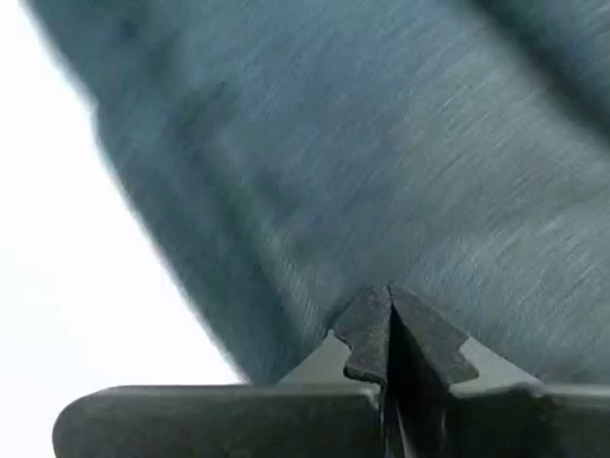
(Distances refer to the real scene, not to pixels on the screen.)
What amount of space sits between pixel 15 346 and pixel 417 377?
0.143 m

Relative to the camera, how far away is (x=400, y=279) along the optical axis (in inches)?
5.86

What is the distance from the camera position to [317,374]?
61 millimetres

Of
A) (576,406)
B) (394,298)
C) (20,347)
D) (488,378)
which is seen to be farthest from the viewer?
(20,347)

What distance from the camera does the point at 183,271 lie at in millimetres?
166

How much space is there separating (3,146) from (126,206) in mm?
60

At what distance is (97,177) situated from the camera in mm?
183

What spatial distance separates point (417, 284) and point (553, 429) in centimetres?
11.7

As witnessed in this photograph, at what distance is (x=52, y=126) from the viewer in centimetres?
19.1

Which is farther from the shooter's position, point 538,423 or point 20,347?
point 20,347

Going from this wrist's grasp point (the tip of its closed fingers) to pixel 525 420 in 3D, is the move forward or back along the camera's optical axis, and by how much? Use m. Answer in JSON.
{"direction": "back", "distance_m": 0.071}

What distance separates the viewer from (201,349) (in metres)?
0.155

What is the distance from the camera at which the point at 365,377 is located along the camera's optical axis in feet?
0.196

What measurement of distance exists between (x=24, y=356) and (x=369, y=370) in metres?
0.139

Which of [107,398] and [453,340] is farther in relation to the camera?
[453,340]

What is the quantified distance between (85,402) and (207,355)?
12.3cm

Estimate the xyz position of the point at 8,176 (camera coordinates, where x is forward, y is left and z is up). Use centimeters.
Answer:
(18.1, 12.2, 2.2)

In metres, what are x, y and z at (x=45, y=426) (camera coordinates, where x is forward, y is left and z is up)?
(0.140, 0.083, -0.064)

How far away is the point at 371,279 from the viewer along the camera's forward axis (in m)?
0.151

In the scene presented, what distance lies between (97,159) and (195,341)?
0.091 m

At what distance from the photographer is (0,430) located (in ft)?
0.456

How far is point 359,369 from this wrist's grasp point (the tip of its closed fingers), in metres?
0.048

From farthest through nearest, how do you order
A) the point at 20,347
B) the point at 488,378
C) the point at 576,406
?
the point at 20,347 > the point at 488,378 > the point at 576,406

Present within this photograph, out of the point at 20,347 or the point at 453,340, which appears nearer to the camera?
the point at 453,340

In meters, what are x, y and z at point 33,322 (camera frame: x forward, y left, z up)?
(0.155, 0.096, -0.033)

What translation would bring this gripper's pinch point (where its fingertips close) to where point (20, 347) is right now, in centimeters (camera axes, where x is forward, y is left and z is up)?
(4.3, 11.8, -2.2)
